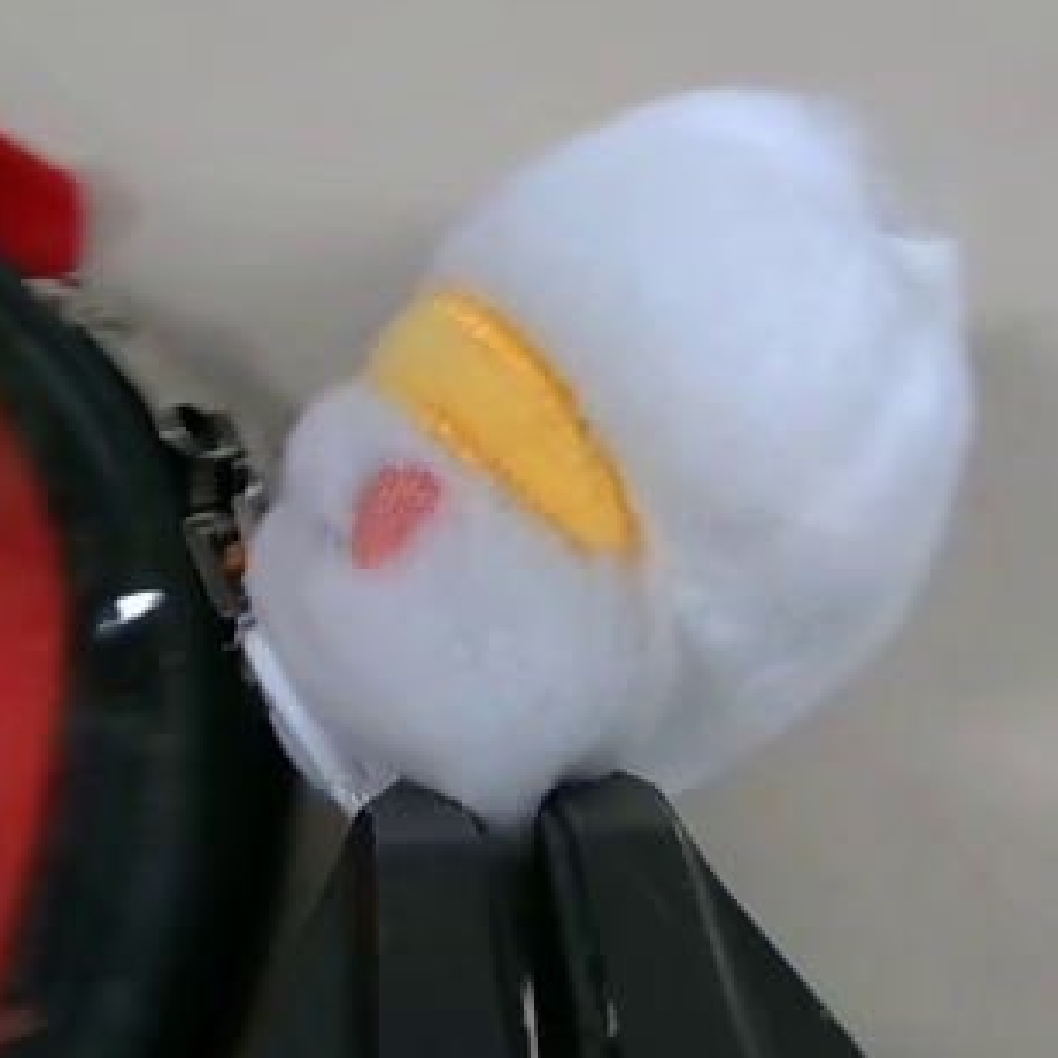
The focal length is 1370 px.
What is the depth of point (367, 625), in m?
0.092
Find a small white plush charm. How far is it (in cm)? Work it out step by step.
Position in the image: (642, 470)
Edges: (313, 762), (899, 229)
Apparent span = sqrt((899 - 313)**2 + (762 - 229)**2) = 792 px
Physical span ~ 5.7 cm
Distance = focal length * physical span / apparent span = 1370 * 5.7 / 792 = 9.9 cm
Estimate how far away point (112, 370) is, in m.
0.156
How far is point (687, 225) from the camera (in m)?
0.093
